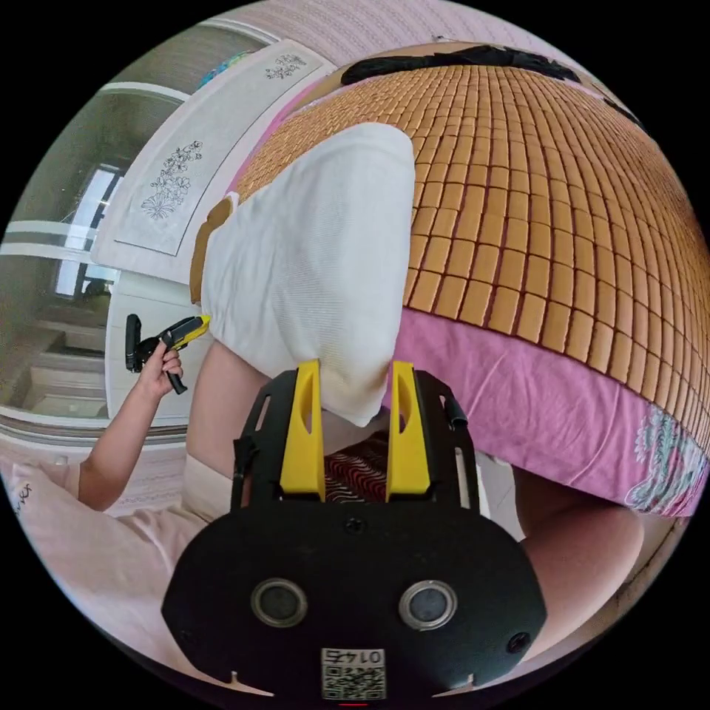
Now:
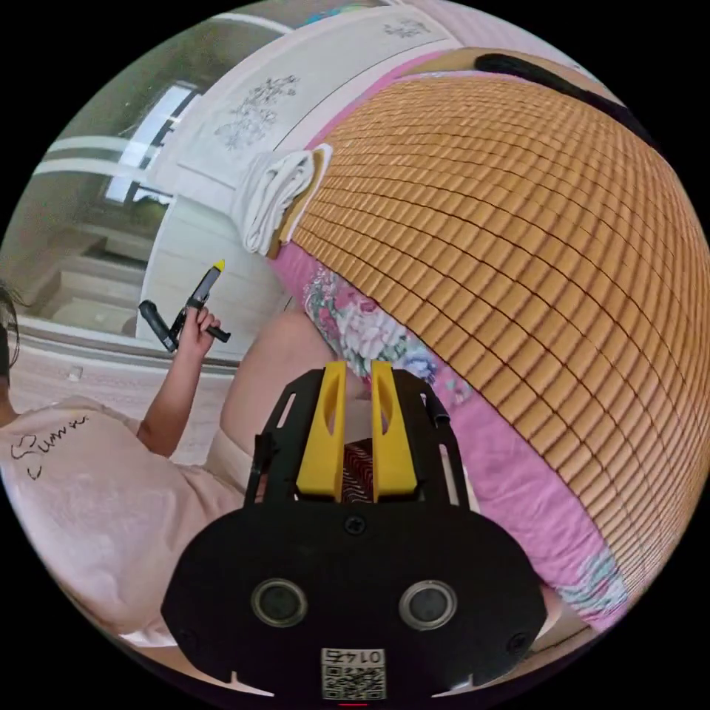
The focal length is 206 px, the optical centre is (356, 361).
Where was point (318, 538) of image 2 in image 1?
on the gripper
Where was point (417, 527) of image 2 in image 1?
on the gripper
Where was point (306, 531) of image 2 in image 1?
on the gripper
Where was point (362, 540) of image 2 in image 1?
on the gripper
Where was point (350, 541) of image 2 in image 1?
on the gripper
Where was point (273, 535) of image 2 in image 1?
on the gripper
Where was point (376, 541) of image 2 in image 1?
on the gripper
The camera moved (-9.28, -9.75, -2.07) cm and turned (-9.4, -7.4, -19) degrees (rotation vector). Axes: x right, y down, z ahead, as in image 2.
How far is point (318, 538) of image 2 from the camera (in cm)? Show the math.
In image 1: it moves with the camera, so can't triangulate
Depth ≈ 4.0 cm
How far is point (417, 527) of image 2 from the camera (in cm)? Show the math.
In image 1: it moves with the camera, so can't triangulate
Depth ≈ 4.2 cm
